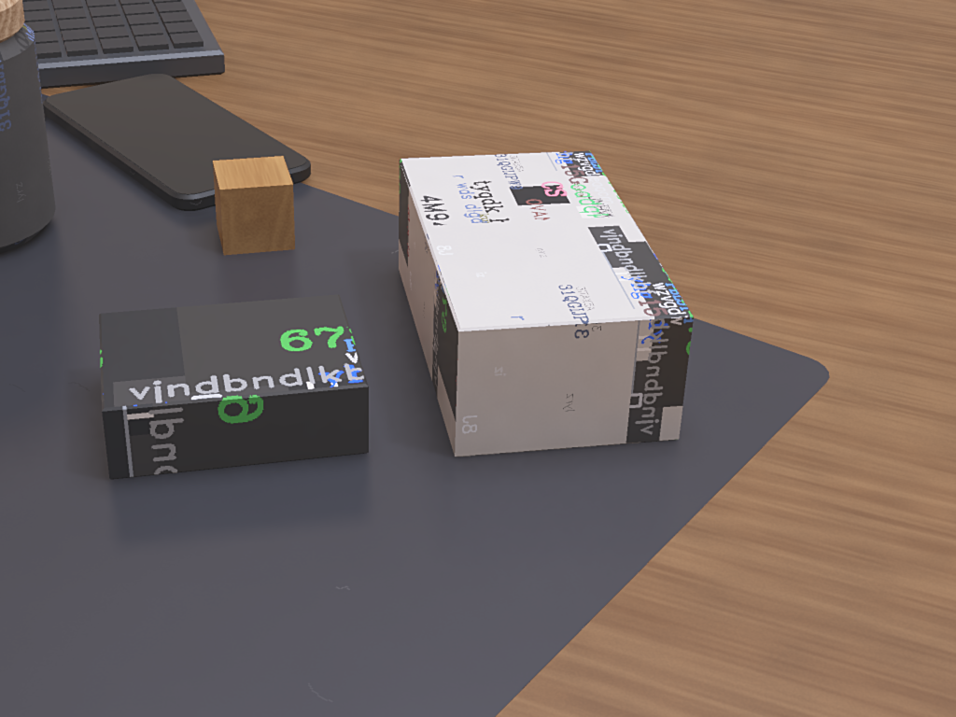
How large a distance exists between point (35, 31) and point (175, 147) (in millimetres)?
170

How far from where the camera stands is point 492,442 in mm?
513

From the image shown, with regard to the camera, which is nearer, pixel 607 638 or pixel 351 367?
pixel 607 638

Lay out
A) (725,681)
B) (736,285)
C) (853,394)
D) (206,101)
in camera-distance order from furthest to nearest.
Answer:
(206,101) → (736,285) → (853,394) → (725,681)

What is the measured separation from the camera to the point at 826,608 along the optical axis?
1.484 ft

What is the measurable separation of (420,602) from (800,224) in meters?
0.319

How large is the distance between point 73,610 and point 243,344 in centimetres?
11.9

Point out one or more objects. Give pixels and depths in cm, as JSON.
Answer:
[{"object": "cube", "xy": [254, 204], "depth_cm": 63.1}, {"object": "box", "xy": [539, 304], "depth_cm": 50.4}]

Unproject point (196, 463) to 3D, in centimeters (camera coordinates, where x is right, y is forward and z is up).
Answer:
(-9.4, 50.0, -3.5)

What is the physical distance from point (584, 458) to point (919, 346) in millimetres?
162

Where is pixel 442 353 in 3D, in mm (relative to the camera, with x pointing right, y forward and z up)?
(-12, 525, 2)

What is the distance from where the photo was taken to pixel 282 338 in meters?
0.524

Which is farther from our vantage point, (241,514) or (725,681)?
(241,514)

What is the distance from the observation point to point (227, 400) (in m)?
0.490

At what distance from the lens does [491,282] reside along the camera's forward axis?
1.695 ft

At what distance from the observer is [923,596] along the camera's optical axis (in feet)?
1.505

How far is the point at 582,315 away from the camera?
49.9cm

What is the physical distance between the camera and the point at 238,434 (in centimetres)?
49.8
